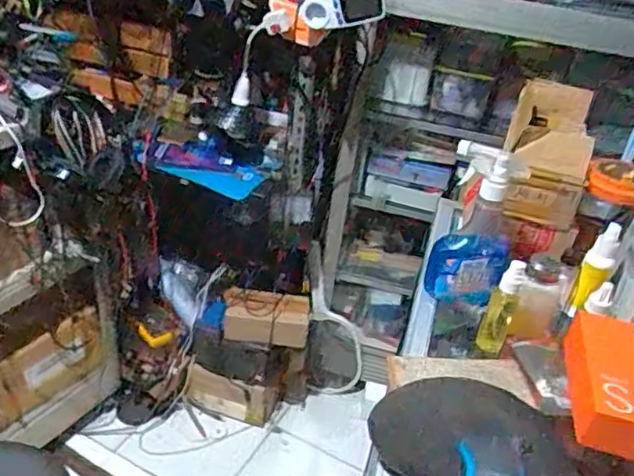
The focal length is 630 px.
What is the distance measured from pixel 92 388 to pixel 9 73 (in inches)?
32.68

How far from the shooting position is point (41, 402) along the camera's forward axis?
153.1 centimetres

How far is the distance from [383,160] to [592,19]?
561 mm

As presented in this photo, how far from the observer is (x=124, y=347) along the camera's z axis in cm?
168.6

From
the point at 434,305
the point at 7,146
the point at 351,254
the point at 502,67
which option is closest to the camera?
the point at 434,305

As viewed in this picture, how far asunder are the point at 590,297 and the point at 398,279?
1033 millimetres

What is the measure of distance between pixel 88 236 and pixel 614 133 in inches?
49.50

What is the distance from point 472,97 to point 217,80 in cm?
62.4

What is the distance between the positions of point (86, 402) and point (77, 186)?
66.0 cm

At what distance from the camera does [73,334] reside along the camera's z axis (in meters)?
1.51

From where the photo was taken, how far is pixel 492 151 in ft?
2.49

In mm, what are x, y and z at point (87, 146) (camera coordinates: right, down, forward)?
(-477, -191, 1298)

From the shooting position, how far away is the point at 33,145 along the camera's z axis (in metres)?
1.19

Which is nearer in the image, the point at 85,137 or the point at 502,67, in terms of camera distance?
the point at 85,137

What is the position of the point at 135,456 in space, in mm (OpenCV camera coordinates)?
(-479, 574, 1647)

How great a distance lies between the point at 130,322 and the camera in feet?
5.40

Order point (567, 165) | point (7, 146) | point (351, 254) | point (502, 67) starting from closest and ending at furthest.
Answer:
1. point (567, 165)
2. point (7, 146)
3. point (502, 67)
4. point (351, 254)

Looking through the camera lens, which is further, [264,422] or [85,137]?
[264,422]

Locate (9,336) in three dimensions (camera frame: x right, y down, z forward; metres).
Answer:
(-0.691, 0.220, 1.402)

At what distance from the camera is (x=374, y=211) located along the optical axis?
167.9cm

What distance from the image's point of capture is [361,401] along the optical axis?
182.7cm

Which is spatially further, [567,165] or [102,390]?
[102,390]

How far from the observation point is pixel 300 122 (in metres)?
1.44
